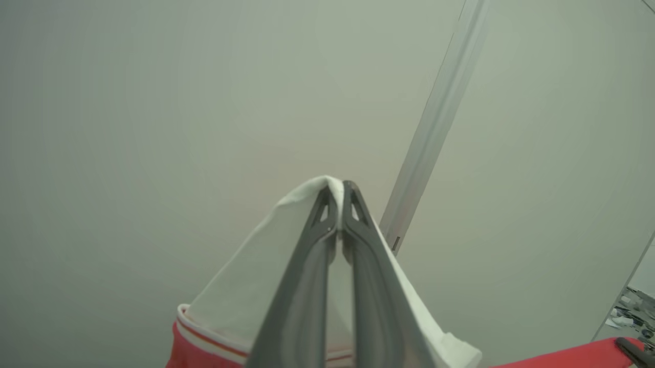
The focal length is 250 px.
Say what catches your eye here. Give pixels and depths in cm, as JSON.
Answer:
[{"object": "pale wall", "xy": [153, 128], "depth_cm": 36.9}]

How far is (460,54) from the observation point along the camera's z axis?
471 millimetres

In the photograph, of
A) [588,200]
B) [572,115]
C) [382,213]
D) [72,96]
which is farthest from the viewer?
[588,200]

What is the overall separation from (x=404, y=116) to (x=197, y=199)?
398 mm

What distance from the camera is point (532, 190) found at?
1.984 feet

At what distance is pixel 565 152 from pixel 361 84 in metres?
0.576

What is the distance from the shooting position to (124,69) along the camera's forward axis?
340mm

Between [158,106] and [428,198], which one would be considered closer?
[158,106]

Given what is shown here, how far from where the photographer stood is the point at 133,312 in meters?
0.429

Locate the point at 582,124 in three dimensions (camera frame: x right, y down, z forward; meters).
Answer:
(0.645, -0.129, 0.602)

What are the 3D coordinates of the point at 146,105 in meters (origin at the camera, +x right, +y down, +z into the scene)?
(-0.269, -0.103, 0.359)

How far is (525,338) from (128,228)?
3.525 ft

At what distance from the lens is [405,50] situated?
1.426ft

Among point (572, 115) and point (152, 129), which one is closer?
point (152, 129)

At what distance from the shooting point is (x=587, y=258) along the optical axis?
27.83 inches

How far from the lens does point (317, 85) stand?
0.413 m

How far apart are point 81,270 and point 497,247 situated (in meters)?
0.869

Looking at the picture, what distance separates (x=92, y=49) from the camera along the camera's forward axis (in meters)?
0.323
